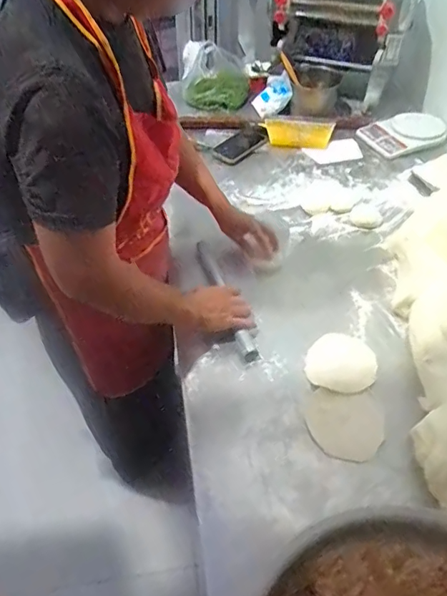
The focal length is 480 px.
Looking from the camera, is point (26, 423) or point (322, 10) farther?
point (26, 423)

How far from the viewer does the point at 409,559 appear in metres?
0.561

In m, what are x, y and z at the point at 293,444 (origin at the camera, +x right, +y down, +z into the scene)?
(0.104, 0.218, 0.737)

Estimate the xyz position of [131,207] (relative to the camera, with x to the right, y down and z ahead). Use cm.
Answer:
(-14.1, -13.7, 71.4)

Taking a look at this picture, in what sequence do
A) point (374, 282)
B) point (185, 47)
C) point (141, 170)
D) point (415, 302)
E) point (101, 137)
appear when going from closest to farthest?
point (101, 137)
point (141, 170)
point (415, 302)
point (374, 282)
point (185, 47)

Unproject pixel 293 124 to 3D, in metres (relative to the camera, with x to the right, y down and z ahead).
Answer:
(0.193, -0.483, 1.311)

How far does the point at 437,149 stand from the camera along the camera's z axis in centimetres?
123.2

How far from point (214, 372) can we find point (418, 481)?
1.108 ft

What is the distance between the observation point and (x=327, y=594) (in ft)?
1.757

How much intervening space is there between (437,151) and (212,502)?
101.5cm

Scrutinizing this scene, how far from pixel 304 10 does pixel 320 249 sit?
67.1 centimetres

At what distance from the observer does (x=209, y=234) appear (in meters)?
1.016

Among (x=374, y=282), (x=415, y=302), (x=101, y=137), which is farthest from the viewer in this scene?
(x=374, y=282)

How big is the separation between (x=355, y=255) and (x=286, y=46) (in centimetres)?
66.1

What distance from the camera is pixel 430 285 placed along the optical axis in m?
0.859

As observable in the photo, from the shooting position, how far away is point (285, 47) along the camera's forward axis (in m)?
1.283

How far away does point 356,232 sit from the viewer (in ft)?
3.466

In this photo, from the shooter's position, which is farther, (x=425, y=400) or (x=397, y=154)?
(x=397, y=154)

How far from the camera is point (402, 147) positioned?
1.237 metres

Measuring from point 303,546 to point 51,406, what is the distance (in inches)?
53.68

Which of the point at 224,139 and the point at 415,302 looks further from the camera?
the point at 224,139

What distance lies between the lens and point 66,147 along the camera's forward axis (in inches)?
22.51

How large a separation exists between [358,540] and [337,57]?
1.214 meters
